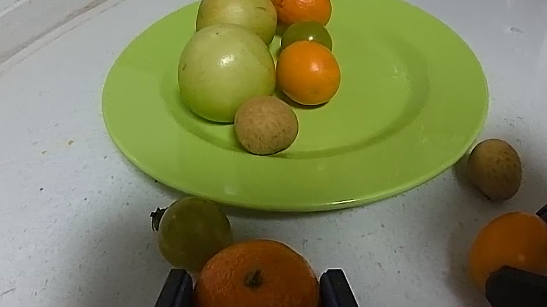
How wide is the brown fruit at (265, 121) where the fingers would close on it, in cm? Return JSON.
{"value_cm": 2.7}
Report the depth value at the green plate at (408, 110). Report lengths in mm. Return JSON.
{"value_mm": 185}
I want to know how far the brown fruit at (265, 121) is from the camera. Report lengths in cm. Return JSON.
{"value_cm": 16.0}
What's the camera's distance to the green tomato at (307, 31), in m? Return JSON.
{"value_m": 0.206}
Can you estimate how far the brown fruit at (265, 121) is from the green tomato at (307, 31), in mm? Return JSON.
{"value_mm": 80}
